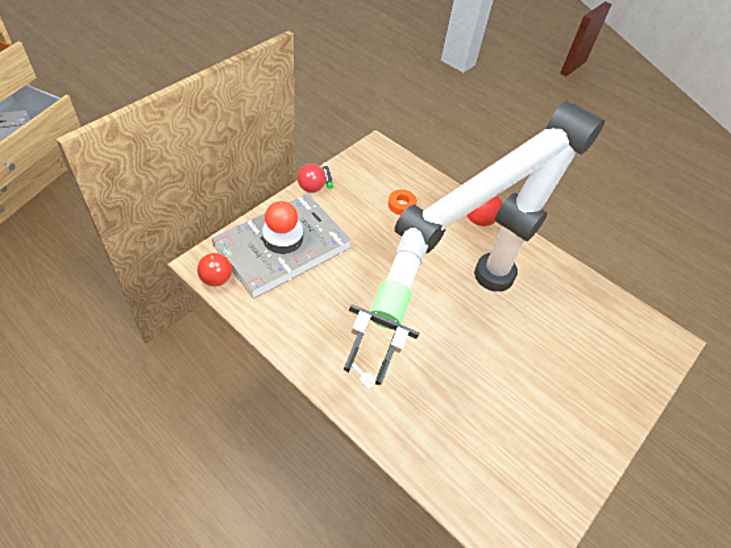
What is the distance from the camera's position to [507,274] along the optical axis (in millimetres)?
1170

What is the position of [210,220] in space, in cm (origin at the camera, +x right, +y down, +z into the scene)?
(-47.7, -16.4, 169.8)

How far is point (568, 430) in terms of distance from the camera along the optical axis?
101.1 centimetres

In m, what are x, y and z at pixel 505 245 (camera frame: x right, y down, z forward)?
(0.269, -0.055, 1.097)

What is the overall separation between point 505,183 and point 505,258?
0.632 ft

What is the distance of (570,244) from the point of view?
2.273m

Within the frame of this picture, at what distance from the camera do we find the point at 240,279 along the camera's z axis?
1.137 m

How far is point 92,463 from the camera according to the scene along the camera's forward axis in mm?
1577

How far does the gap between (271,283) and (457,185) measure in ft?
1.761

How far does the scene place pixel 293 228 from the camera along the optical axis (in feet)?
3.689

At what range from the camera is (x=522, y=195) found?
1.027 metres

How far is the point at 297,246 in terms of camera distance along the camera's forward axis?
45.41 inches

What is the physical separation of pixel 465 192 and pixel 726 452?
4.668 feet

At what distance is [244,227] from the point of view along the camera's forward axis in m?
1.191

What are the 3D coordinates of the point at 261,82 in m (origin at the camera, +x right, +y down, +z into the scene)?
(-0.284, -0.522, 1.515)

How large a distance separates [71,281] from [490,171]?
1.596m

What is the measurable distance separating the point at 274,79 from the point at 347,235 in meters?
0.611

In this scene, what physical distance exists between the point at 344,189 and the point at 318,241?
0.203 m
